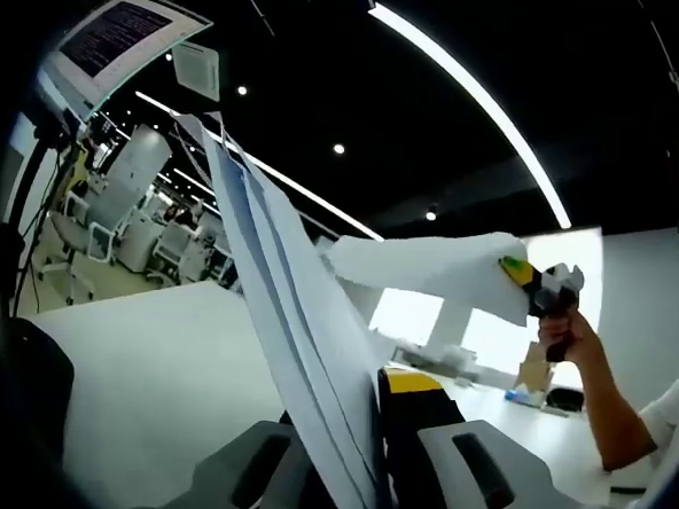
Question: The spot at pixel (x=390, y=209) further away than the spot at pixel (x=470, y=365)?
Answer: yes

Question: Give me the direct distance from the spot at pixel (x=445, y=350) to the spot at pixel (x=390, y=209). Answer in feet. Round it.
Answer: 8 feet

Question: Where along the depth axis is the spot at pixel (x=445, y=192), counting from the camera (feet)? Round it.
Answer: 10 feet

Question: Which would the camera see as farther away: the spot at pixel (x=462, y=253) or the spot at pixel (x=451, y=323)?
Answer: the spot at pixel (x=451, y=323)

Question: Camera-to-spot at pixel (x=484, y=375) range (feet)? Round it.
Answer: 7 feet

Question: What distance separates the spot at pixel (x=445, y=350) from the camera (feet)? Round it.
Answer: 8 feet

